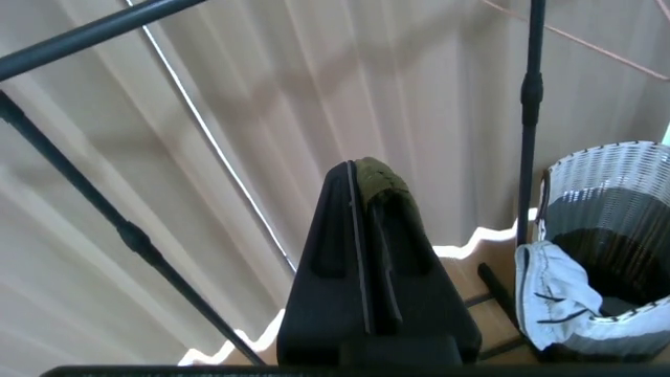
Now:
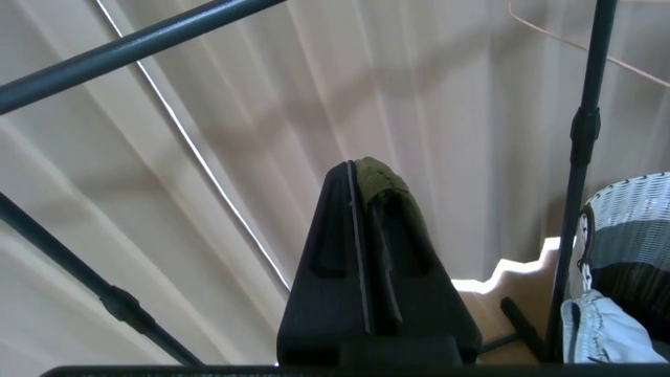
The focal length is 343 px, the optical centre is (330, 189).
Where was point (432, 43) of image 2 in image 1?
[410, 21]
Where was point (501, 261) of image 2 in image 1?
[478, 229]
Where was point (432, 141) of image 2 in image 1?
[412, 113]
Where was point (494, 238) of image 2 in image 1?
[471, 207]
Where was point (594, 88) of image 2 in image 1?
[536, 56]
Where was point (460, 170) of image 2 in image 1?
[438, 141]
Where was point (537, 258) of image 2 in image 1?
[510, 226]
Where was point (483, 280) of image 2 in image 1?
[460, 245]
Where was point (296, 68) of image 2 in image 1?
[287, 41]
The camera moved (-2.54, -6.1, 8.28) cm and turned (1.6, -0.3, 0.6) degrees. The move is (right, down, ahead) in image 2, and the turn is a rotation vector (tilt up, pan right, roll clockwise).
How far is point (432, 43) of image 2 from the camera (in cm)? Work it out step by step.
Match in image 1: (410, 21)
Lens distortion: small
Without the rotation = (410, 21) rotated by (-1.6, 0.3, -0.6) degrees = (409, 32)
Parallax in x = 409 - 432 = -23 px
Pixels from centre = 409 - 330 = 79 px
Depth = (focal length · move right - pixels from centre · move ahead) / parallax = (343 · (-2.54) - 79 · 8.28) / (-23) = (-871.22 - 654.12) / (-23) = -1525.34 / (-23) = 66.3 cm
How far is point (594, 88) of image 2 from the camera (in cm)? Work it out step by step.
Match in image 1: (536, 56)
Lens distortion: small
Without the rotation = (536, 56) rotated by (-1.6, 0.3, -0.6) degrees = (535, 64)
Parallax in x = 535 - 594 = -59 px
Pixels from centre = 535 - 330 = 205 px
Depth = (focal length · move right - pixels from centre · move ahead) / parallax = (343 · (-2.54) - 205 · 8.28) / (-59) = (-871.22 - 1697.4) / (-59) = -2568.62 / (-59) = 43.5 cm
